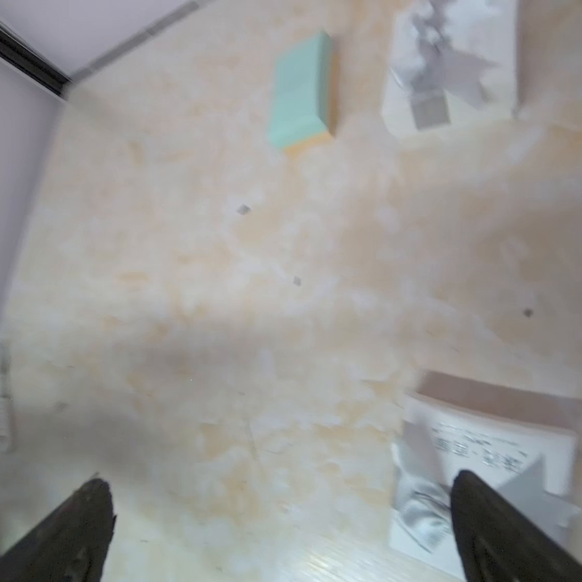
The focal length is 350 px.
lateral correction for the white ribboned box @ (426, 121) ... right
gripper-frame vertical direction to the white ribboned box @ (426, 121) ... up
